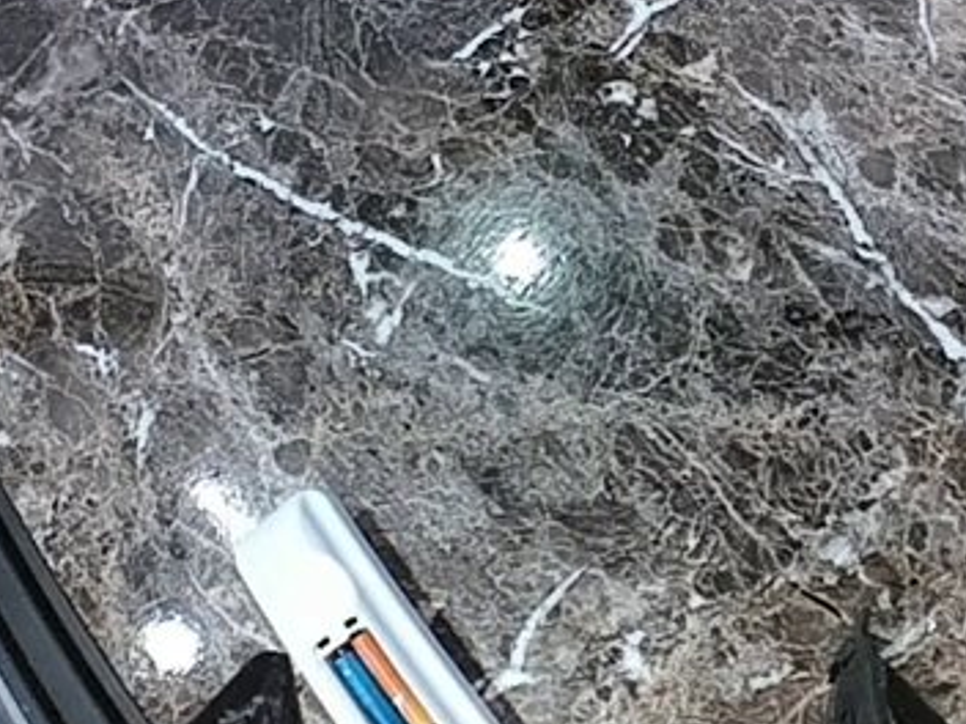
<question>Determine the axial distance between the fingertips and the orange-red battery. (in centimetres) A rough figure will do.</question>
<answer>15 cm</answer>
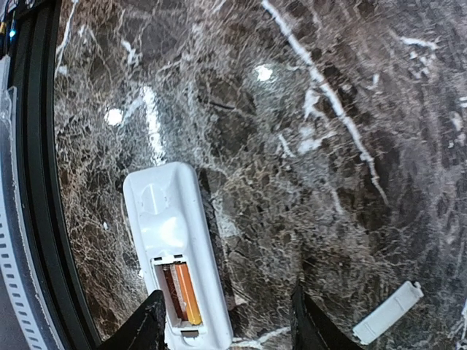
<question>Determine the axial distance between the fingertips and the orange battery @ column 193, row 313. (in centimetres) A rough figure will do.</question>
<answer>3 cm</answer>
